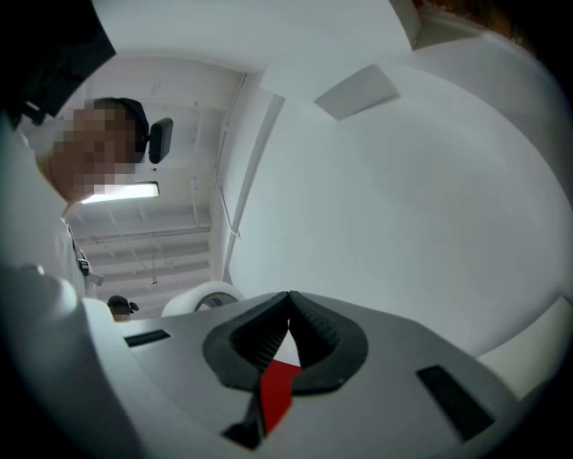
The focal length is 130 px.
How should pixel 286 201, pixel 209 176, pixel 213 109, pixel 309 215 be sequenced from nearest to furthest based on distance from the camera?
pixel 309 215 < pixel 286 201 < pixel 213 109 < pixel 209 176

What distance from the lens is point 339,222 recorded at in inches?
19.36

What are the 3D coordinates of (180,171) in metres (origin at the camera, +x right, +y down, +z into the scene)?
(-1.946, -1.017, 1.975)

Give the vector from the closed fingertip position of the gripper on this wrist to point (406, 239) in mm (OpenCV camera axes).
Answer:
(340, -19, 200)

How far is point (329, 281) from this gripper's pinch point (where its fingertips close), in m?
0.51

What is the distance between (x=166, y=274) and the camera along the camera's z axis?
3.83 meters

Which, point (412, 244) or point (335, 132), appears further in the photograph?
point (335, 132)

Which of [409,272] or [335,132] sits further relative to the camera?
[335,132]

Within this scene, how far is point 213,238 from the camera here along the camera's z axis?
2784mm

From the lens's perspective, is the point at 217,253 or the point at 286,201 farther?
the point at 217,253

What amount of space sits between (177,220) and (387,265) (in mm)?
3828

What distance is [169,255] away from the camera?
134.28 inches

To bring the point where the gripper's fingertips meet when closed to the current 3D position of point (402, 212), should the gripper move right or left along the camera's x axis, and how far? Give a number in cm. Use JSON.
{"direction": "right", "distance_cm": 33.0}

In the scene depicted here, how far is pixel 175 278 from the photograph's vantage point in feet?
13.67

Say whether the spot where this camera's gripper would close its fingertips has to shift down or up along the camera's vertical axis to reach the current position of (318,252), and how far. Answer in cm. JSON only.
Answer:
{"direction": "down", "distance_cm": 5.8}

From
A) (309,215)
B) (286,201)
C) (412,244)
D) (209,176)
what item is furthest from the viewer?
(209,176)

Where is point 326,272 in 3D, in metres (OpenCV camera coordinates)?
(0.170, 0.198, 0.559)

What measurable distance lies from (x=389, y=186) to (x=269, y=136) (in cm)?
84.7

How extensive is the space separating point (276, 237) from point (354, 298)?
1.881 feet

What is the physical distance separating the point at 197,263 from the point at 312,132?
5.53m

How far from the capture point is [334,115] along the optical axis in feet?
1.32

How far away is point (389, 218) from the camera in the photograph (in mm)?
342

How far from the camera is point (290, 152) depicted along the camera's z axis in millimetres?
690

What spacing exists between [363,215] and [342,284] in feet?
0.92

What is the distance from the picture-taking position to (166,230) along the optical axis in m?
2.66

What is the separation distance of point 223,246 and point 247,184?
131.8 cm

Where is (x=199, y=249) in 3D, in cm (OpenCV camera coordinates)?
(-287.5, 72.1, 392.1)
